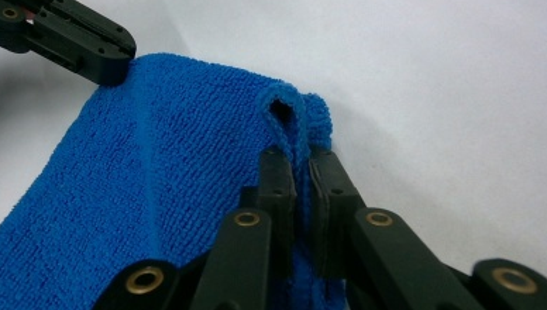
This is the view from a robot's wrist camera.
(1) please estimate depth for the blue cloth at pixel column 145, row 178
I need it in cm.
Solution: About 11.3 cm.
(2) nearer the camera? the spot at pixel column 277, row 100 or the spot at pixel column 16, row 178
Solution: The nearer one is the spot at pixel column 277, row 100.
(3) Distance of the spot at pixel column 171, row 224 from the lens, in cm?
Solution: Estimated at 9.6 cm.
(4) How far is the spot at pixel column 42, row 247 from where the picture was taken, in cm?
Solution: Approximately 10.8 cm.
